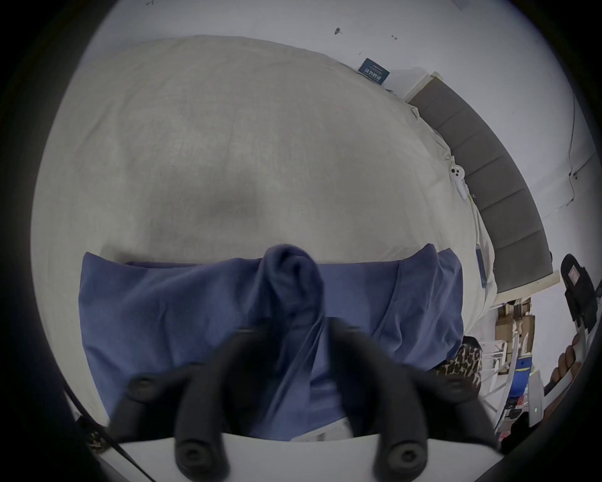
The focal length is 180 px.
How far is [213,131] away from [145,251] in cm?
14.7

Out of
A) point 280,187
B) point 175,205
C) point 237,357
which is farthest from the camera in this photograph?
point 280,187

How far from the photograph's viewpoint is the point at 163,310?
3.78 inches

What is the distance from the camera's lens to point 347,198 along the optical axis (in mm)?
210

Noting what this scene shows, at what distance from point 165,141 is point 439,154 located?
0.811 metres

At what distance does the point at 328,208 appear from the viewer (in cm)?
19.3

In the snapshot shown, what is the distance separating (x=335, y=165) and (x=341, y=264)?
13.3 centimetres

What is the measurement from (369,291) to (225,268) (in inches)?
5.36

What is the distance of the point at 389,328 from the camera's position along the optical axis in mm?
153

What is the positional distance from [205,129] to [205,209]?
107 mm

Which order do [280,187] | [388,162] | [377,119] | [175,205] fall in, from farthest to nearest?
[377,119] → [388,162] → [280,187] → [175,205]

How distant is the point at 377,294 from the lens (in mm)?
168

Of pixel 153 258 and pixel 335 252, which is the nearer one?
pixel 153 258

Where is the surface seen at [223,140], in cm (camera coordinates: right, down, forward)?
(-8.7, -11.3, 16.5)

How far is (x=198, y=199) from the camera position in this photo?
0.451 ft

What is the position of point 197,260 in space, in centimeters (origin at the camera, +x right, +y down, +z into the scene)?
(-8.2, 1.5, 12.5)

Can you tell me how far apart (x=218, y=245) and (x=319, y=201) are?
0.113m

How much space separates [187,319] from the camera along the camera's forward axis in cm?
10.2

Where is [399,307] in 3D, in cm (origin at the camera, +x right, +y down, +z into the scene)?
(10.3, 7.0, 16.1)

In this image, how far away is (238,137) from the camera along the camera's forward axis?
17.4cm

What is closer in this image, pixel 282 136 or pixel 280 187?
pixel 280 187

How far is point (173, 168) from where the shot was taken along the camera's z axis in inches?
5.26

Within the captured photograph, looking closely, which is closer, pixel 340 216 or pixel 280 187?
pixel 280 187
